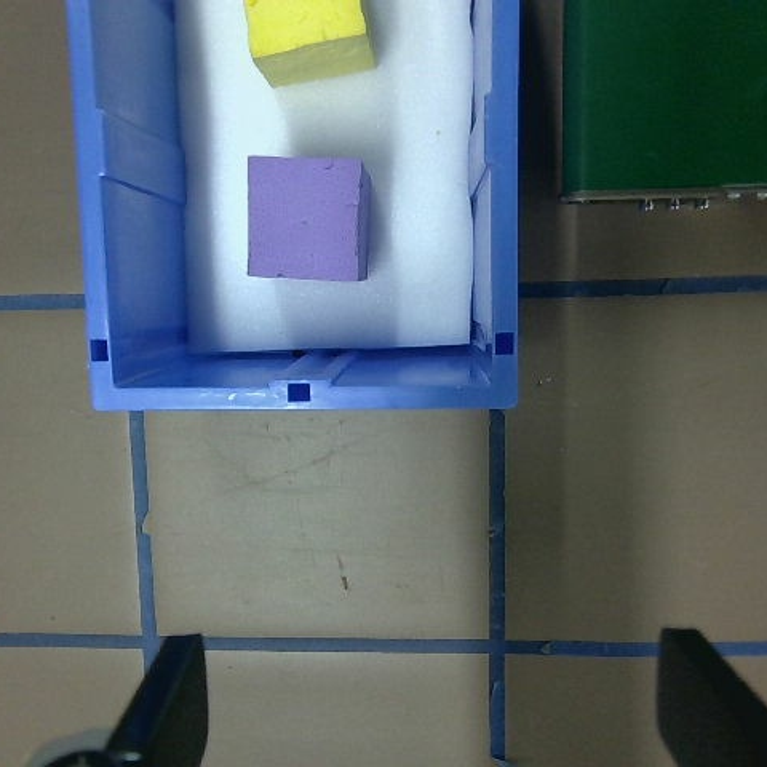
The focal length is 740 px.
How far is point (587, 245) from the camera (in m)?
0.456
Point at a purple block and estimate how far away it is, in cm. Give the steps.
Location: (309, 218)
Opposite edges: (309, 158), (309, 280)
Span in pixels = 280 - 158 = 122 px
Physical span ≈ 6.3 cm
Distance = focal length * physical span / span in pixels = 740 * 6.3 / 122 = 38.2 cm
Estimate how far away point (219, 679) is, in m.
0.522
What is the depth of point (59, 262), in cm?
48.9
